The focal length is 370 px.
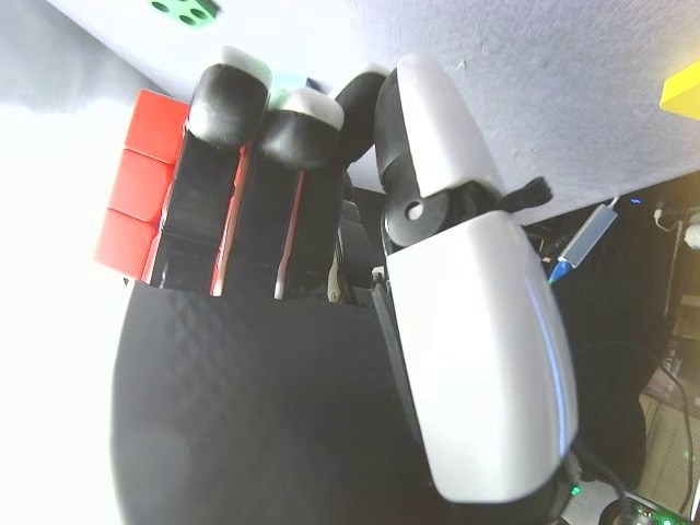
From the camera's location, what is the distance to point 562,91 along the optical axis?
0.920 feet

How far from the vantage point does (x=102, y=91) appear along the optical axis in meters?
0.397

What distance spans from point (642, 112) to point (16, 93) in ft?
1.826

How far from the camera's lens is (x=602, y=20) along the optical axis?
20.2 cm

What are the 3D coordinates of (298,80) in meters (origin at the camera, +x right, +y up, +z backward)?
(-0.061, 0.202, -0.350)

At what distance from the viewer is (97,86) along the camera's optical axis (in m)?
0.390

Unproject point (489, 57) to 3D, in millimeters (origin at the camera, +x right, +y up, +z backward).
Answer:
(92, 167, -258)

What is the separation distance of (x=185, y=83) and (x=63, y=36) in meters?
0.117

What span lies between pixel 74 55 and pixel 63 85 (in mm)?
33

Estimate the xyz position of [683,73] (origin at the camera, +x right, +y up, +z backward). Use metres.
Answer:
(0.206, 0.138, -0.223)

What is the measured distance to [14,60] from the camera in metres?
0.315

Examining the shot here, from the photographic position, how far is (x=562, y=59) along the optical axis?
24.3 centimetres

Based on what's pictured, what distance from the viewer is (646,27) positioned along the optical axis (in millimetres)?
199

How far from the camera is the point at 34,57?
32.7 cm

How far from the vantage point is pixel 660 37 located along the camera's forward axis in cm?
20.4
